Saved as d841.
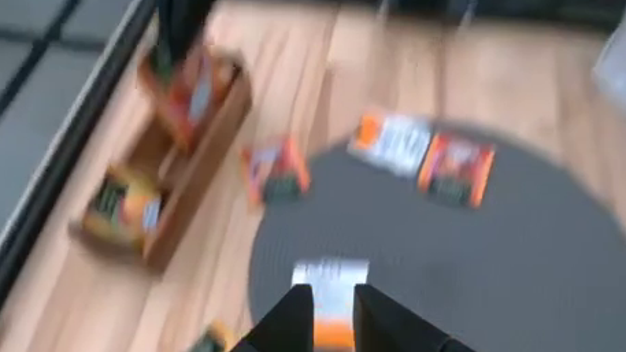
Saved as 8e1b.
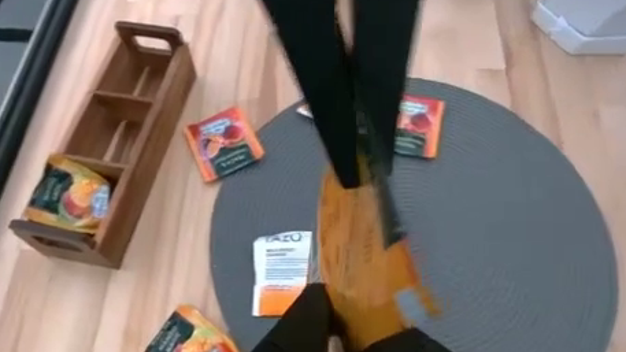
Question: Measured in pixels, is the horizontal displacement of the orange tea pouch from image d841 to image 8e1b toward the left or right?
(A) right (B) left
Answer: B

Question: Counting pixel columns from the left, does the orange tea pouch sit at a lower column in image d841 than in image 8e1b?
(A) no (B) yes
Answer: A

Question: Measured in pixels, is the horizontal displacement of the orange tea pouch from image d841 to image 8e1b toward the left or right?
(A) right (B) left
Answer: B

